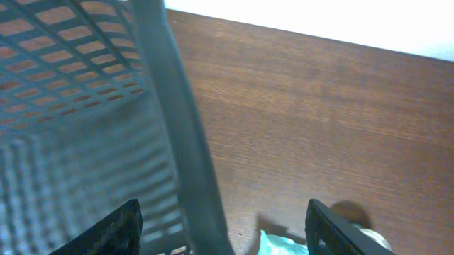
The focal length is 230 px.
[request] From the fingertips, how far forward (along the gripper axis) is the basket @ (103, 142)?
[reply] 24.2 centimeters
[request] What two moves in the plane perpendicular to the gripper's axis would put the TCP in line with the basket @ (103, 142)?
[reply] left 19.2 centimeters; down 10.0 centimeters
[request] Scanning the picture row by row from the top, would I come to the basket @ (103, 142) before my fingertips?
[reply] yes
